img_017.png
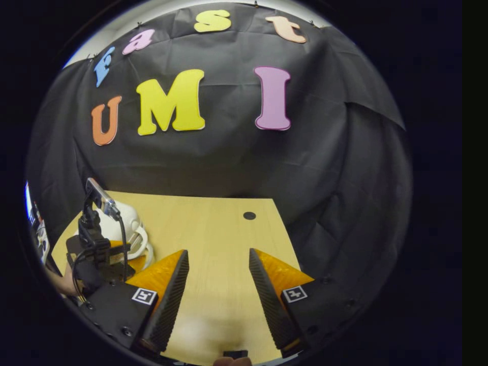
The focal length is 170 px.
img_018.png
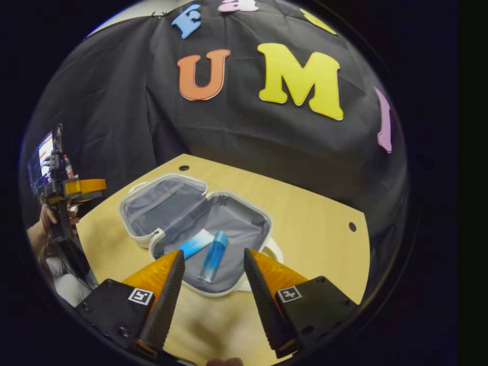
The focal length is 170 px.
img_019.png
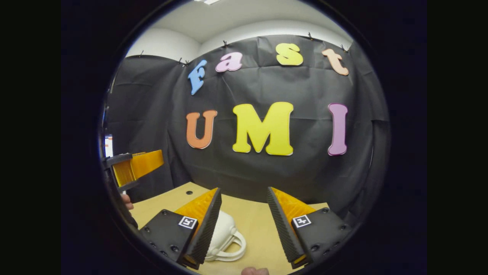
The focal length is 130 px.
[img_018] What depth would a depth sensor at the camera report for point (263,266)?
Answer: 11.1cm.
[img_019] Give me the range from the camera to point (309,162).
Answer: 60.3cm.
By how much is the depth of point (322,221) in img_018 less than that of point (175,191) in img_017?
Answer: 29.0cm.
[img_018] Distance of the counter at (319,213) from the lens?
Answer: 54.3cm.
